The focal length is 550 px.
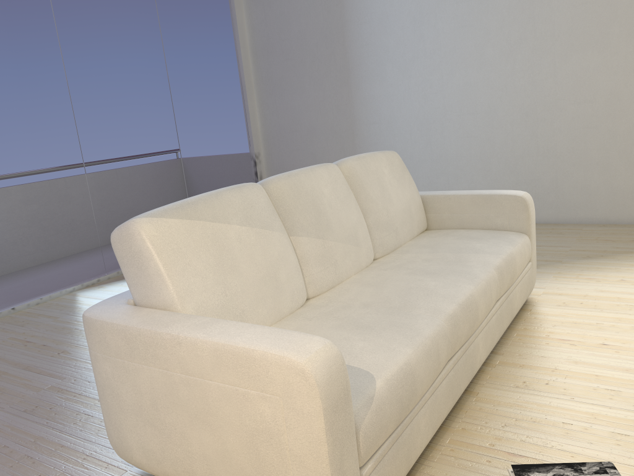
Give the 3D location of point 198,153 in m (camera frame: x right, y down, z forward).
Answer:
(-1.12, -0.80, 5.20)

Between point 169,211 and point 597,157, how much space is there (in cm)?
366

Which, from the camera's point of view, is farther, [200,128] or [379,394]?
[200,128]

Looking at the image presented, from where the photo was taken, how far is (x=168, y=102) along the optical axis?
4874 millimetres

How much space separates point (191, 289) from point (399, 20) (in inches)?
154

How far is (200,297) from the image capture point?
1.67 metres

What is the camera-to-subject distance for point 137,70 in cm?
459

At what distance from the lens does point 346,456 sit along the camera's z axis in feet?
4.19

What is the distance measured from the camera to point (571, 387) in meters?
2.02

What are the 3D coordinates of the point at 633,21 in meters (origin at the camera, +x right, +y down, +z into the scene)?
(2.24, -1.53, 3.89)

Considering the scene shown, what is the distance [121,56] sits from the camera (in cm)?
445

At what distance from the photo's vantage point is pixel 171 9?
4.88 m

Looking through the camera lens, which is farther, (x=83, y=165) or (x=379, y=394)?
(x=83, y=165)

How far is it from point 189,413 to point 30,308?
2.87 metres

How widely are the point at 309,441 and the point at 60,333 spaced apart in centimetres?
250

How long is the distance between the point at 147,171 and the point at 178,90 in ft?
2.76

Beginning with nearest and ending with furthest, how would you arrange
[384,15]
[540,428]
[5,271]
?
[540,428] → [5,271] → [384,15]

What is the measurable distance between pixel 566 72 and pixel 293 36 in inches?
101

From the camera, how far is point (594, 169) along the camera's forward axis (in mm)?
4251

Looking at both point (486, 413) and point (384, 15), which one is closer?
point (486, 413)

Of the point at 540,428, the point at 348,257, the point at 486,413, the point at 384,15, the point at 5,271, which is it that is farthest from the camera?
the point at 384,15

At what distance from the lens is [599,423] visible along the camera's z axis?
1781 millimetres

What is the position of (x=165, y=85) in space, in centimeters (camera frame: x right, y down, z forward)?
(-134, -135, 484)
